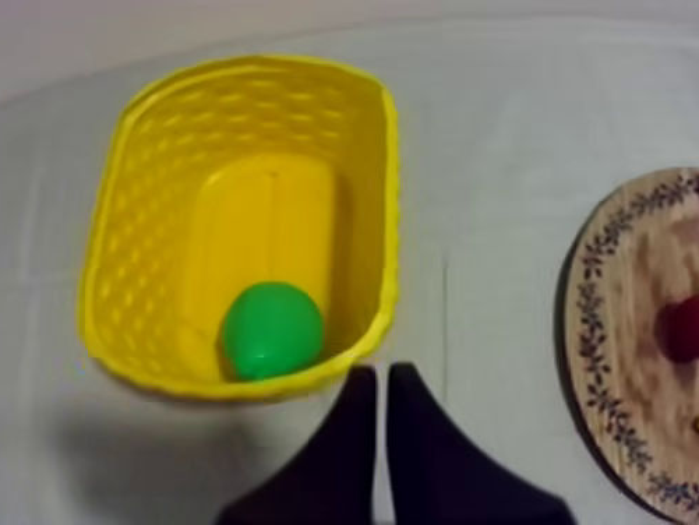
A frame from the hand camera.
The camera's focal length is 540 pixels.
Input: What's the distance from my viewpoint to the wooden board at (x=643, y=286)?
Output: 0.401 meters.
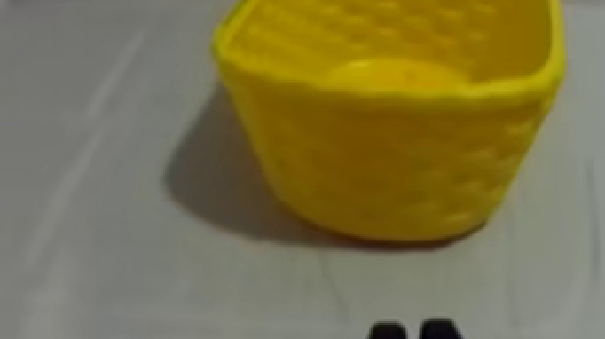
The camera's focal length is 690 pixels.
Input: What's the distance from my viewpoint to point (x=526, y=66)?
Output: 0.442 meters.
